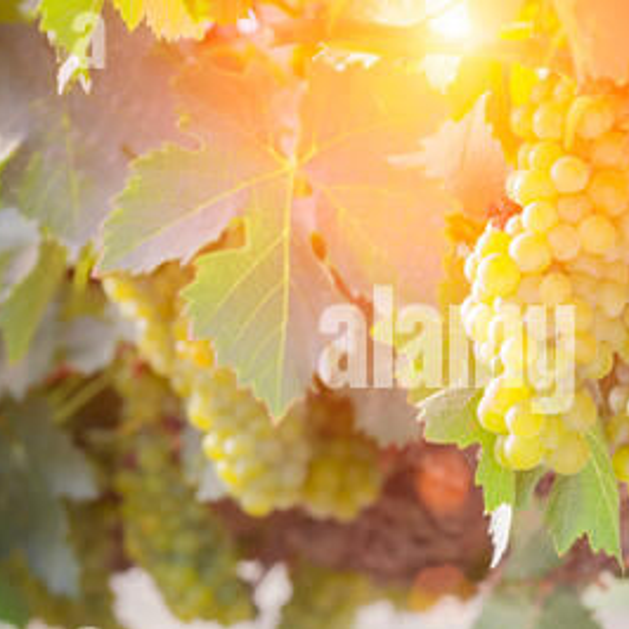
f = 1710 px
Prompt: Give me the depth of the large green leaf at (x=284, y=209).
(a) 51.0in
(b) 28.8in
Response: (b) 28.8in

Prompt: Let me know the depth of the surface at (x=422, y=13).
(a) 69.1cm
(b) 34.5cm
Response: (a) 69.1cm

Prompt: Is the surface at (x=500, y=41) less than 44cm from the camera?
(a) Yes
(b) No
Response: (b) No

